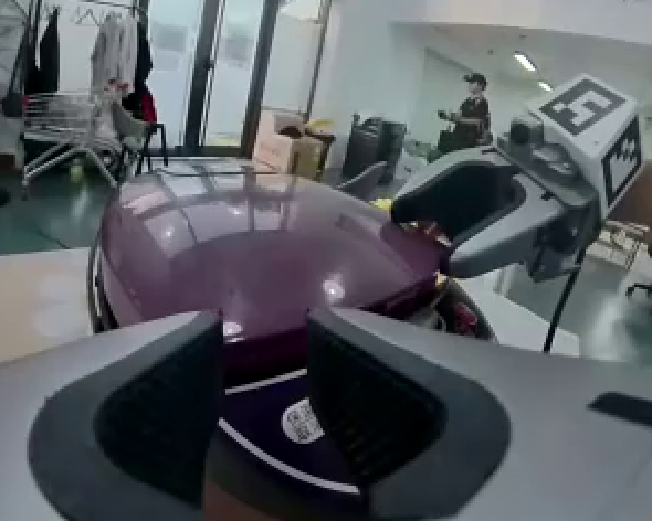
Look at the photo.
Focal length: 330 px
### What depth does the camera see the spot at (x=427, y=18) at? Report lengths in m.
About 4.059 m from the camera.

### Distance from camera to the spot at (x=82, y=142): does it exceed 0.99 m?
Yes.

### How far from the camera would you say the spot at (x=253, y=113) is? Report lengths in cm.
374.7 cm.

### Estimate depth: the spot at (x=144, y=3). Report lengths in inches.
The camera is 86.4 in from the spot at (x=144, y=3).

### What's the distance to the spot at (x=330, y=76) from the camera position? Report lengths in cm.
I'd say 402.5 cm.

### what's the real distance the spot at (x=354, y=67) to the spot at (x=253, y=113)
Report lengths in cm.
It's about 172.8 cm.

